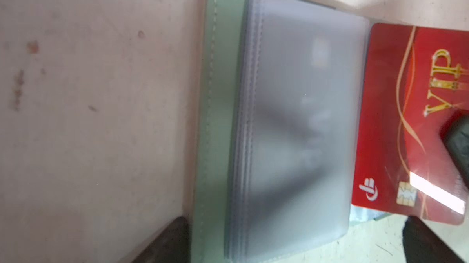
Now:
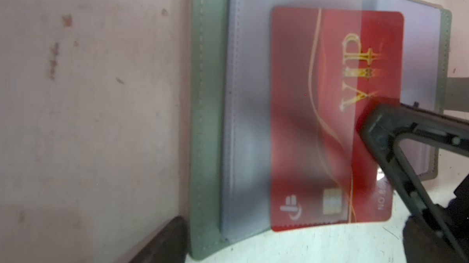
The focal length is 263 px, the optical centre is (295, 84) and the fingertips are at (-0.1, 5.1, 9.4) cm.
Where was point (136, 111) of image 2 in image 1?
[111, 140]
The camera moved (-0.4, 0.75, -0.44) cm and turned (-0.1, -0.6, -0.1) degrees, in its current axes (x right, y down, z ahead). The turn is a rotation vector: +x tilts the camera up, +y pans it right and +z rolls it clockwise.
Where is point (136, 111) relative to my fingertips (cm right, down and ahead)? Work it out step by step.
Same point in image 1: (111, 140)
Lens distortion: small
With the camera's turn undone = (111, 140) rotated by (0.1, 0.6, 0.1) degrees = (115, 139)
Parallax in y = 139 - 111 = 28 px
Pixels from centre = 139 - 84 = 55 px
Depth = (focal length × move down - pixels from centre × move ahead) / parallax = (263 × 0.75 - 55 × (-0.44)) / 28 = (197.25 - (-24.2)) / 28 = 221.45 / 28 = 7.9 cm
Right of the camera = (x - centre x) × depth / focal length = (136 - 295) × 7.9 / 263 = -4.8 cm
Down from the camera = (y - centre y) × depth / focal length = (111 - 84) × 7.9 / 263 = 0.8 cm
From the fingertips = (right, down, depth) - fingertips = (-4.8, 0.8, 7.9) - (-0.1, 5.1, 9.4) = (-4.7, -4.3, -1.5) cm
Between the fingers? no
